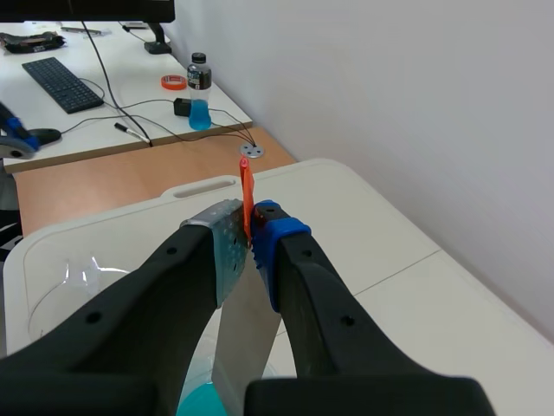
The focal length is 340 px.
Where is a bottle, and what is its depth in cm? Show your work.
Location: (199, 73)
Edge pixels: (199, 53), (199, 129)
Span in the image = 129 - 53 = 76 px
Physical span ≈ 21.8 cm
Depth = focal length * physical span / span in the image = 340 * 21.8 / 76 = 97.5 cm
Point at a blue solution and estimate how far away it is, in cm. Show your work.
Location: (199, 119)
Edge pixels: (199, 100), (199, 129)
Span in the image = 129 - 100 = 29 px
Physical span ≈ 8.7 cm
Depth = focal length * physical span / span in the image = 340 * 8.7 / 29 = 102.0 cm
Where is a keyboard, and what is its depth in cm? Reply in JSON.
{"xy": [58, 81], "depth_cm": 109.2}
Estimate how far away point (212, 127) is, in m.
1.047
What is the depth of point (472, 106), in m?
0.549
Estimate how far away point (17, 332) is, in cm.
34.0
